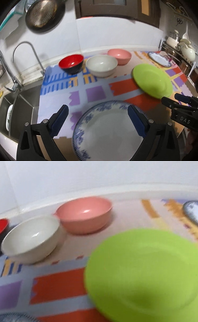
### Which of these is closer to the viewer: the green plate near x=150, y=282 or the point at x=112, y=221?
The green plate near x=150, y=282

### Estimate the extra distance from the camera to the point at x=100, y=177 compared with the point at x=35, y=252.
169 millimetres

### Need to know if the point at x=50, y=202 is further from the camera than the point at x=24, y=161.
Yes

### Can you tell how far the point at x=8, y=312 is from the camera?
228 millimetres

